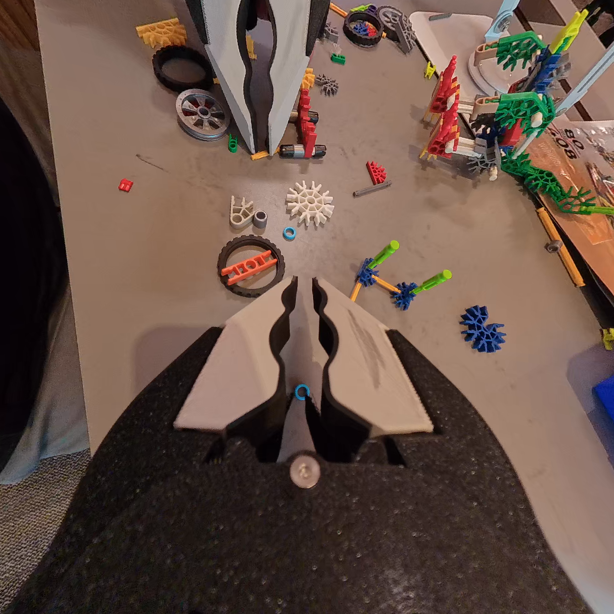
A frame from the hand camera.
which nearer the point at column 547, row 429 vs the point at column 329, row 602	the point at column 329, row 602
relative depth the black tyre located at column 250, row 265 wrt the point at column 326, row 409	4.1 in
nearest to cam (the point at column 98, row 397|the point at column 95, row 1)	the point at column 98, row 397
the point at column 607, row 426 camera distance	8.3 in
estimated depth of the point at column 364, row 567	1.6 in
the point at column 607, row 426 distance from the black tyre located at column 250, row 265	12.3 in
